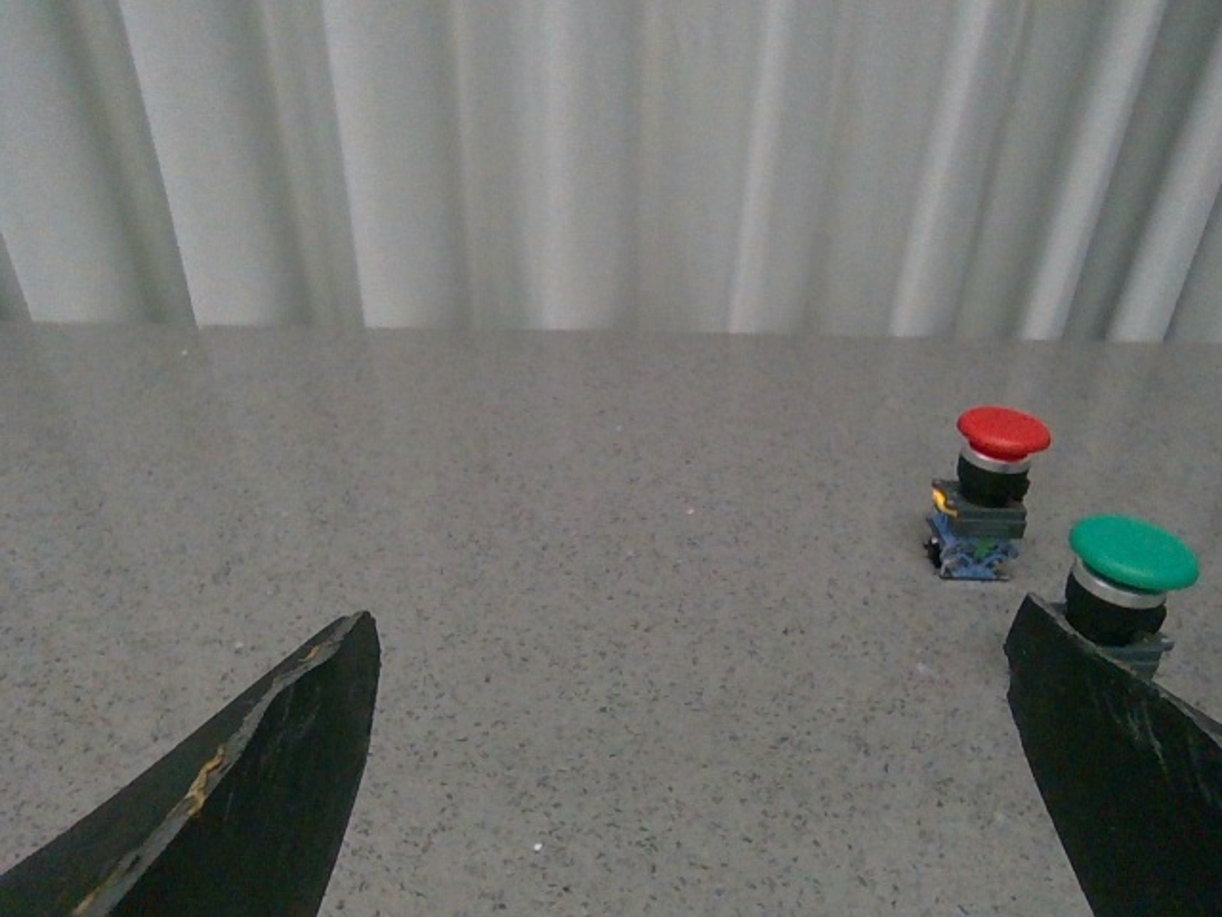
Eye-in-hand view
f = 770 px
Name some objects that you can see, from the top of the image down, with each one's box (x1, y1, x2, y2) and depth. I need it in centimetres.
1. red push button: [957, 405, 1052, 462]; 33.0 cm
2. green push button: [1069, 516, 1199, 592]; 25.4 cm

